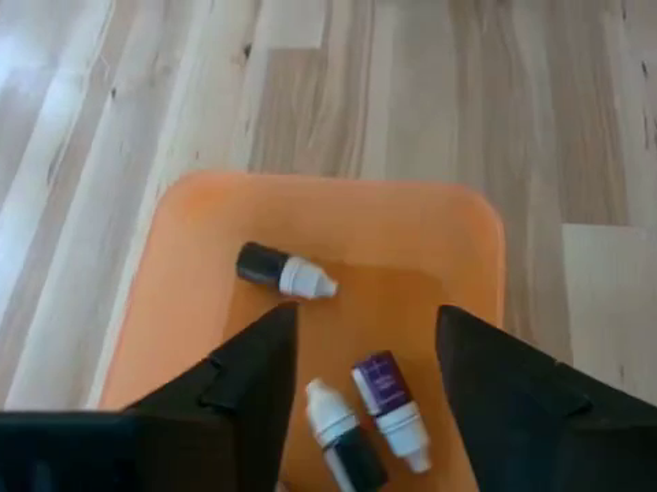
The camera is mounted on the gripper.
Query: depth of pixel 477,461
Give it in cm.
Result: I'd estimate 8.5 cm.
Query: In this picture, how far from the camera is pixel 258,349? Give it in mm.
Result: About 78 mm.
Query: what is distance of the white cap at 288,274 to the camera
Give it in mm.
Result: Maybe 207 mm.
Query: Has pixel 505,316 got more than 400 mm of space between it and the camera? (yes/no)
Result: no
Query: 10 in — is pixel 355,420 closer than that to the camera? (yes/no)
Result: yes
